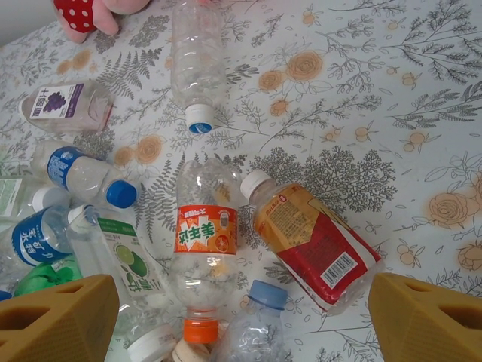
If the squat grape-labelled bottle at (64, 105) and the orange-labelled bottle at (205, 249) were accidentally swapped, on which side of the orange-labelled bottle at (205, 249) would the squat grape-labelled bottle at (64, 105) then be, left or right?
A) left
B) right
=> B
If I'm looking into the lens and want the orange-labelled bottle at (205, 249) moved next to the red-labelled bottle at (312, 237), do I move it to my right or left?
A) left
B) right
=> A
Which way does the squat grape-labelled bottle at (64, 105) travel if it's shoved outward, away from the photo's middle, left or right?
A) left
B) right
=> A
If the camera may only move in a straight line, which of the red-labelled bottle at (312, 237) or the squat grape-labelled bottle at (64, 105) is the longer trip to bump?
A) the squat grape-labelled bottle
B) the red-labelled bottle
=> A
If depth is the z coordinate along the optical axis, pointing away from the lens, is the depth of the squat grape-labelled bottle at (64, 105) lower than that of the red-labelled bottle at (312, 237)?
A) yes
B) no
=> B
